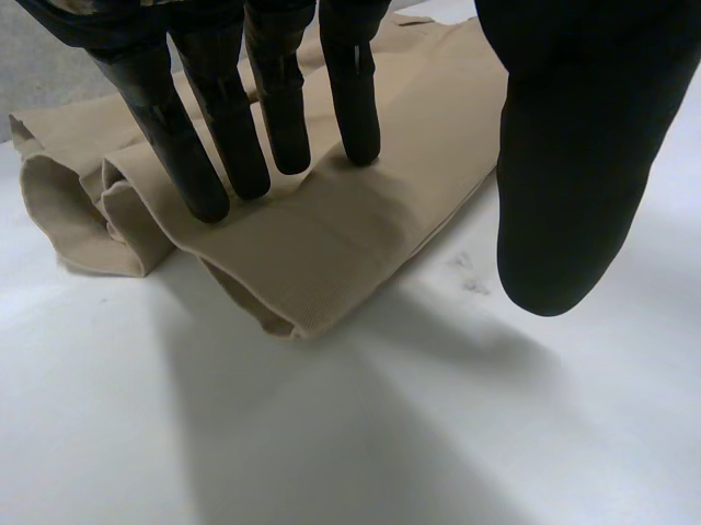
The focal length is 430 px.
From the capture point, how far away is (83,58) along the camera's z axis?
0.60 metres

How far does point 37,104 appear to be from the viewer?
58.8cm

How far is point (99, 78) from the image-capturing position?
2.019 feet
